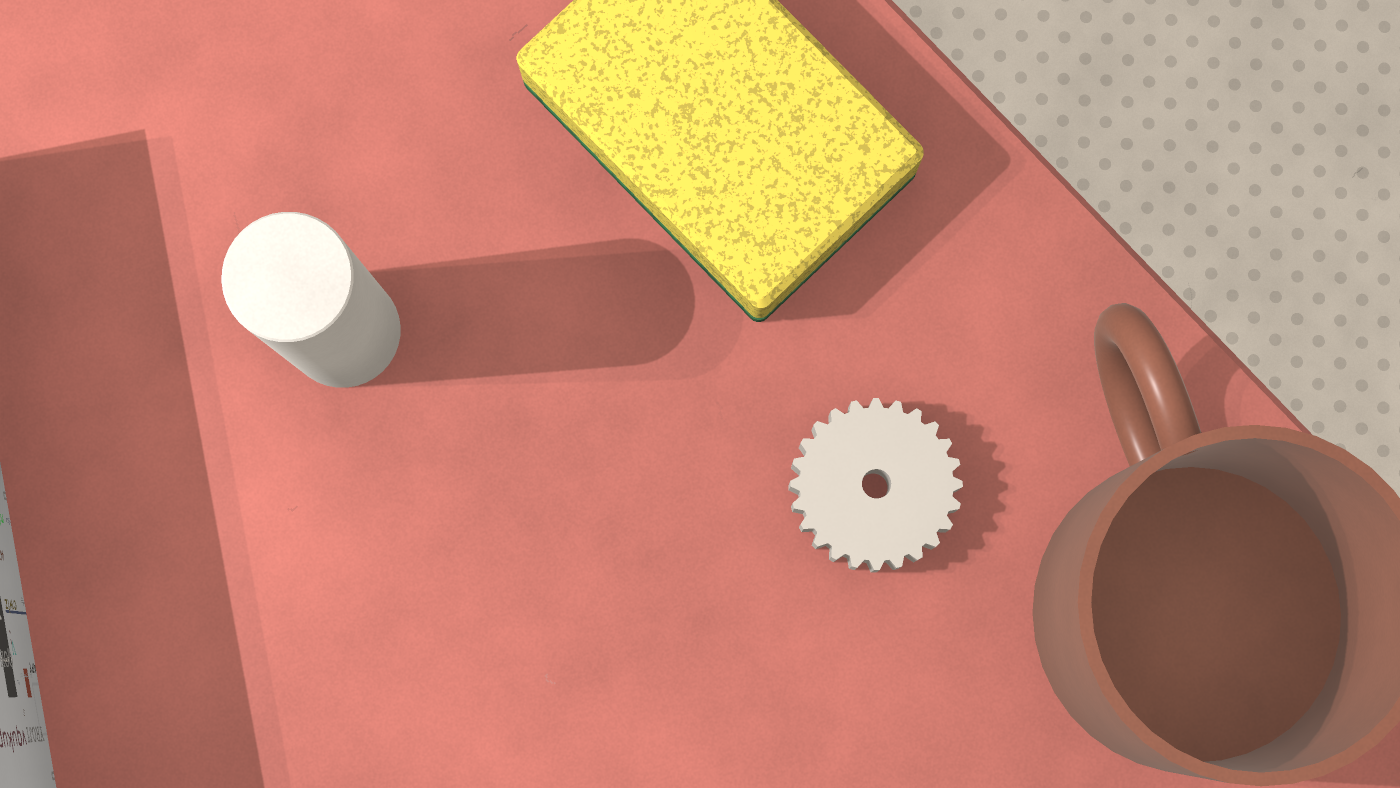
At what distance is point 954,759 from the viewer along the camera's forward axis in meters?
0.63

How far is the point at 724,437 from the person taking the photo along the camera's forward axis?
0.64 metres

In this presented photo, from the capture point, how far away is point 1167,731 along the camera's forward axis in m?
0.62

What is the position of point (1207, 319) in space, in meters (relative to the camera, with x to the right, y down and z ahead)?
(0.264, -0.039, 1.295)

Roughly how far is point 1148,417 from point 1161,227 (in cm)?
70.6

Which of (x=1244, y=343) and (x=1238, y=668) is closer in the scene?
(x=1238, y=668)

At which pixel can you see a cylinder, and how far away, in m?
(310, 299), 0.553 m

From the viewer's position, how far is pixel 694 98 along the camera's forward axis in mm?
619

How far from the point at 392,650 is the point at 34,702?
89 mm

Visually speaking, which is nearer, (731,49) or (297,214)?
(297,214)

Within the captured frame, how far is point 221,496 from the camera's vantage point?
0.64 m

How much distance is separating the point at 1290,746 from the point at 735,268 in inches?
6.95

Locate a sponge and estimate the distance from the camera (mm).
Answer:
(724, 132), 618 mm

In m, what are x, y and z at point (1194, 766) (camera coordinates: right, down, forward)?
(0.109, 0.082, 0.549)

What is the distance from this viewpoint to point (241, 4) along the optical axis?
25.57 inches

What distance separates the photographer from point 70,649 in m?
0.63

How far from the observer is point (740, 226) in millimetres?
615

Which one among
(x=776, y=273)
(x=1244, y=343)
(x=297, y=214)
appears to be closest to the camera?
(x=297, y=214)
